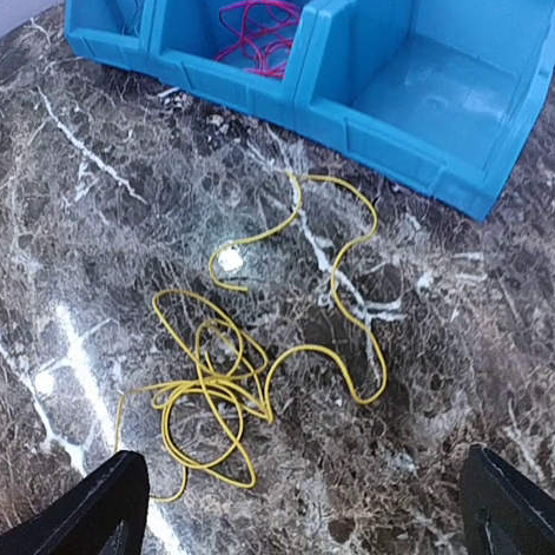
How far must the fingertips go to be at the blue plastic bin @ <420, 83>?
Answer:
roughly 36.0 centimeters
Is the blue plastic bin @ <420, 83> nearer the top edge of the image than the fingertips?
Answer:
yes
